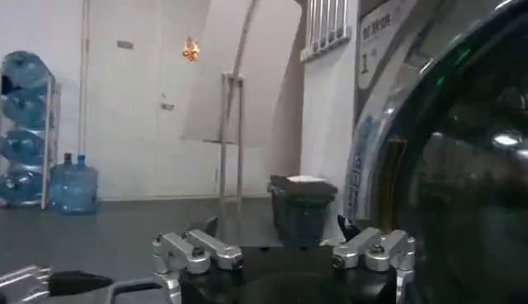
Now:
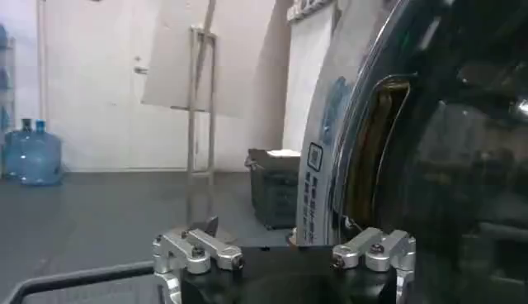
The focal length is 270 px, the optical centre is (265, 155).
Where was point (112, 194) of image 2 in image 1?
[143, 221]
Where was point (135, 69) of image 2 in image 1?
[161, 105]
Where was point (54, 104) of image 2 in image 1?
[91, 139]
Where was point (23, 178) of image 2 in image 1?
[64, 207]
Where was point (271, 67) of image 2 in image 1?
[285, 100]
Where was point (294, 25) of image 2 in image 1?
[307, 64]
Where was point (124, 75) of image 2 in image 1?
[152, 112]
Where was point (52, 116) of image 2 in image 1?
[89, 150]
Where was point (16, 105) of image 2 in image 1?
[59, 141]
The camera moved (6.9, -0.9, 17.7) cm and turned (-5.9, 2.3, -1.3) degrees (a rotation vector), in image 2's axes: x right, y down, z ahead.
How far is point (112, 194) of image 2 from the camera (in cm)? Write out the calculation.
Same point in image 1: (143, 221)
Lens distortion: small
With the camera's turn undone = (143, 221) rotated by (5.9, -2.3, 1.3) degrees = (131, 190)
Disparity in x = 131 - 112 = 19 px
Pixels from centre = 131 - 265 = -134 px
Depth = (focal length × move right - pixels from centre × move ahead) / disparity = (270 × 6.9 - (-134) × 17.7) / 19 = (1863 - (-2371.8)) / 19 = 4234.8 / 19 = 222.9 cm
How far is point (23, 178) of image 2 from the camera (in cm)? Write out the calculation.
Same point in image 1: (64, 207)
Lens distortion: small
With the camera's turn undone = (64, 207) rotated by (5.9, -2.3, 1.3) degrees = (49, 175)
Disparity in x = 49 - 23 = 26 px
Pixels from centre = 49 - 265 = -216 px
Depth = (focal length × move right - pixels from centre × move ahead) / disparity = (270 × 6.9 - (-216) × 17.7) / 26 = (1863 - (-3823.2)) / 26 = 5686.2 / 26 = 218.7 cm
